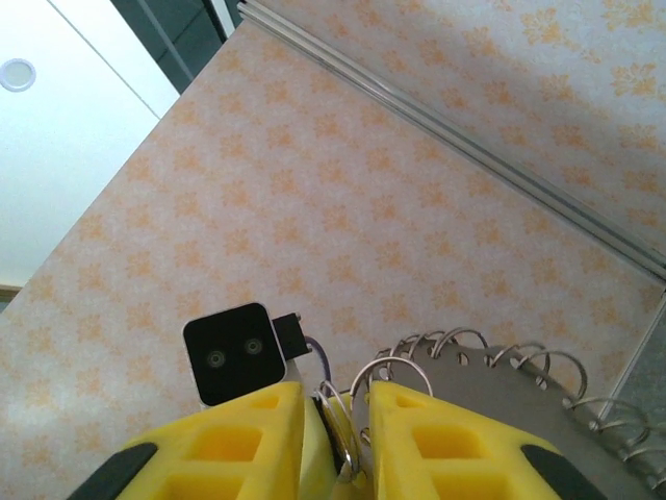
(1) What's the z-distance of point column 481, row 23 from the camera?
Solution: 535 millimetres.
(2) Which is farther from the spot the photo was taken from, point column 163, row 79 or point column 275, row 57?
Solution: Point column 163, row 79.
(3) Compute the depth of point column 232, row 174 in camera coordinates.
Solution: 783 millimetres.
